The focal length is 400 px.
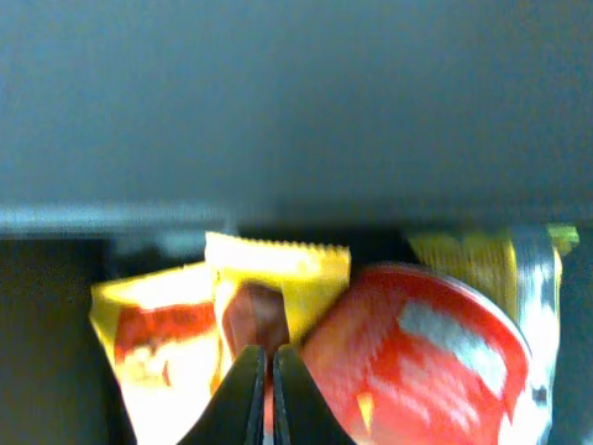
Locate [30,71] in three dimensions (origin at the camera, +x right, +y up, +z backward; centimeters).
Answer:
(-7.2, 4.1, -10.2)

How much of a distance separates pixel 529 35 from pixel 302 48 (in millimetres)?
52

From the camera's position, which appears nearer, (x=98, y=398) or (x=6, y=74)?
(x=6, y=74)

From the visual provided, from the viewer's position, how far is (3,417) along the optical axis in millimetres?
114

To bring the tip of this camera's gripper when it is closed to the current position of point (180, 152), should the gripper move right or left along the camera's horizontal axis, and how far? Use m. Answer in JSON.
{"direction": "left", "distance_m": 0.019}

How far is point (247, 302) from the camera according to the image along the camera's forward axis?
129mm

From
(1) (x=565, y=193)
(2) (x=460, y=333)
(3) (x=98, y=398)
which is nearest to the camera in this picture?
(1) (x=565, y=193)

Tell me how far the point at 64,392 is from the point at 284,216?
0.121 metres

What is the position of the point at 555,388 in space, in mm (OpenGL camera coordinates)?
(99, -64, -161)

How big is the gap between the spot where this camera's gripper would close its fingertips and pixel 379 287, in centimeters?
4.9

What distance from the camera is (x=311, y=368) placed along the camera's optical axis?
0.122m

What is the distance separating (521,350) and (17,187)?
14.6cm

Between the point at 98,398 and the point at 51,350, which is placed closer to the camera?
the point at 51,350

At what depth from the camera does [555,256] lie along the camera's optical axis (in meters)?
0.140

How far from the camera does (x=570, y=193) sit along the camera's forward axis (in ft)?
0.279

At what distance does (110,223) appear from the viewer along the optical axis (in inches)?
3.63

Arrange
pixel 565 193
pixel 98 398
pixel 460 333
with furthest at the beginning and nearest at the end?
pixel 98 398 → pixel 460 333 → pixel 565 193

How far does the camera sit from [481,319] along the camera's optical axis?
0.121 meters

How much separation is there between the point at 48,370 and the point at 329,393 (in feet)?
0.325

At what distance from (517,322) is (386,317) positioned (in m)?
0.043

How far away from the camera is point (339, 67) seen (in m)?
0.097

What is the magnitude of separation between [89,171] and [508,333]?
0.124 meters

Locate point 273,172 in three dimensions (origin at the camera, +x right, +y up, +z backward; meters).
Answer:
(-0.005, 0.011, -0.089)

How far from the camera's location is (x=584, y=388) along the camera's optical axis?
0.478 ft

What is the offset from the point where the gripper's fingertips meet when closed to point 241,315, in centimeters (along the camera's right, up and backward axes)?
(-1.0, 0.4, -3.5)

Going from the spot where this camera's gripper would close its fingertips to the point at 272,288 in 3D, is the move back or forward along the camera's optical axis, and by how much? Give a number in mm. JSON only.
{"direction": "forward", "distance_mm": 34}
